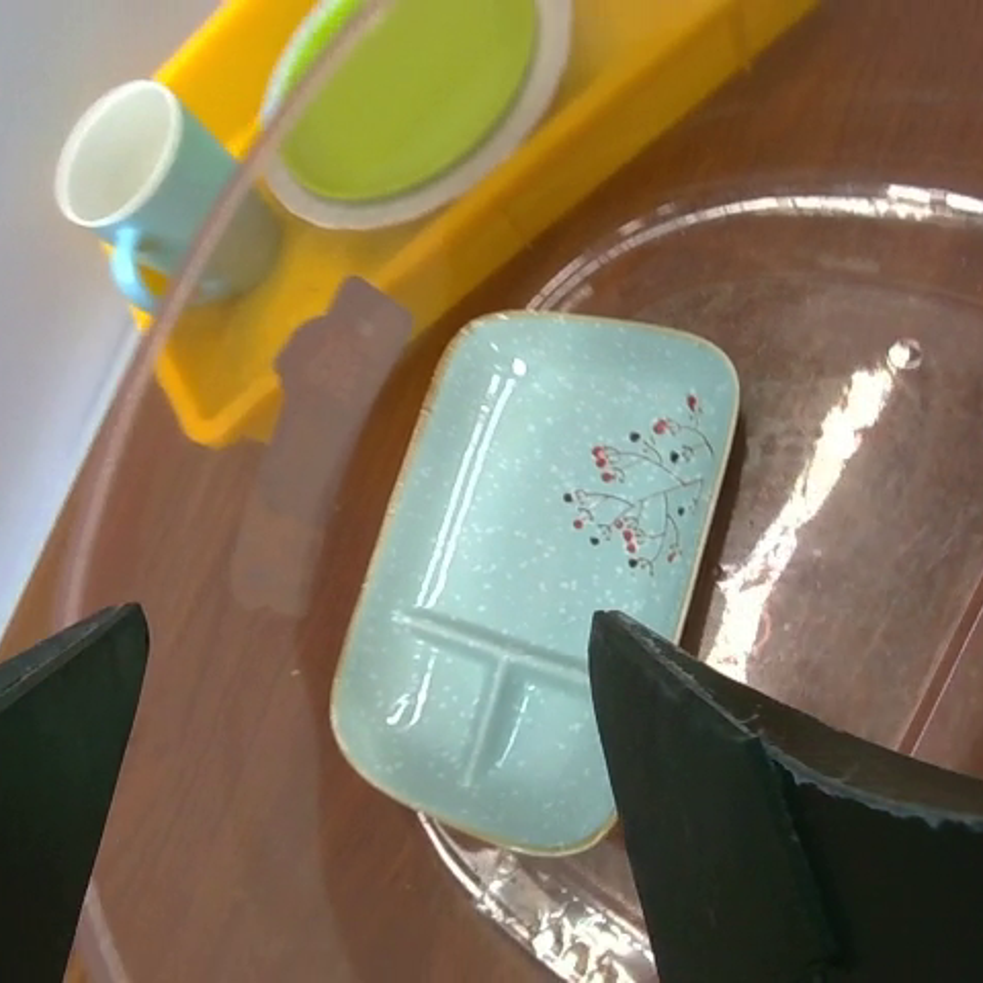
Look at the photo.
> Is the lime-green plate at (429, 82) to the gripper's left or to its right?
right
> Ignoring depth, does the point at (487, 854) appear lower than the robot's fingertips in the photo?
yes
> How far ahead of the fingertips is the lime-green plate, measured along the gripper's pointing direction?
35.5 cm
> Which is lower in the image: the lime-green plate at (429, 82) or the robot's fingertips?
the robot's fingertips
